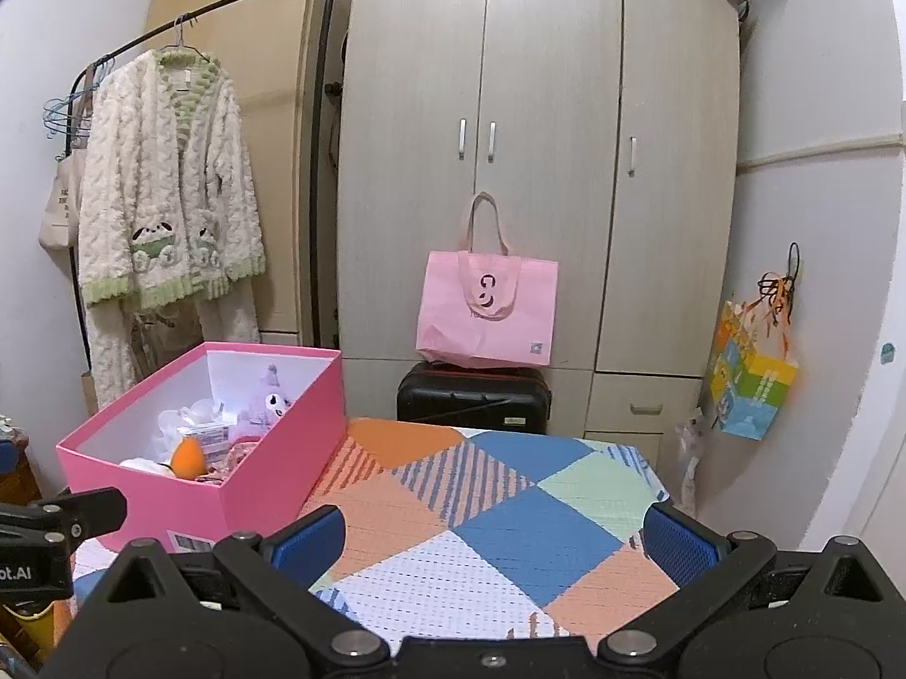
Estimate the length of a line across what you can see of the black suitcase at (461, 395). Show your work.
Actual span ≈ 34.4 cm
Edge pixels: (398, 390), (550, 402)
Apparent span = sqrt((550 - 398)^2 + (402 - 390)^2) = 152 px
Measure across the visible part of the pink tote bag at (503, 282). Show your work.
Actual span ≈ 30.6 cm
Edge pixels: (425, 274), (556, 288)
Apparent span = sqrt((556 - 425)^2 + (288 - 274)^2) = 132 px
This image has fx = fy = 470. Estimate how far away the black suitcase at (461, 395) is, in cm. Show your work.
Depth = focal length * actual span / apparent span = 470 * 34.4 / 152 = 106.4 cm
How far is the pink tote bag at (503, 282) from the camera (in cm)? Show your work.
Depth = focal length * actual span / apparent span = 470 * 30.6 / 132 = 109.0 cm
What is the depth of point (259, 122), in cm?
102.5
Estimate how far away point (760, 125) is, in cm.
90.2
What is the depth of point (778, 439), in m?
0.84
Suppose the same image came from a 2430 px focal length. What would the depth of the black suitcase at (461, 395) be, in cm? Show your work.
Depth = focal length * actual span / apparent span = 2430 * 34.4 / 152 = 549.9 cm
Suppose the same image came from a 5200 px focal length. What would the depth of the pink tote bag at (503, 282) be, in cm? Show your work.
Depth = focal length * actual span / apparent span = 5200 * 30.6 / 132 = 1205.5 cm
